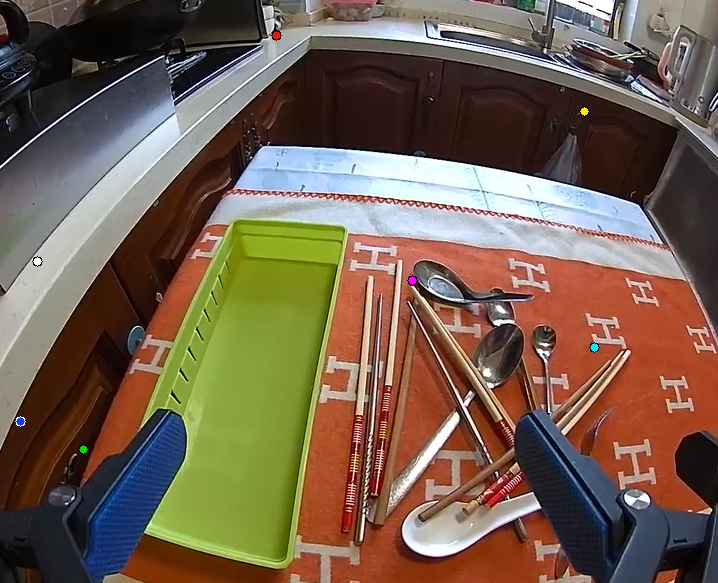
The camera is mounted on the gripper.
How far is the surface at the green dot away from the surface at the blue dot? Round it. about 10 centimeters
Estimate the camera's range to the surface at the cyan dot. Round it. about 35 centimeters
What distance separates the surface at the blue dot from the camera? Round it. about 23 centimeters
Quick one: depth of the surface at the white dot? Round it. about 27 centimeters
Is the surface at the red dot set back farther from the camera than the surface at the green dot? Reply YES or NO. YES
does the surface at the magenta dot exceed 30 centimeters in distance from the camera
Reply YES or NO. YES
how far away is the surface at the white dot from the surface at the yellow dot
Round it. about 122 centimeters
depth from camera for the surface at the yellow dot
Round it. about 90 centimeters
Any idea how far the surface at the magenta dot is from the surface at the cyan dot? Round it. about 21 centimeters
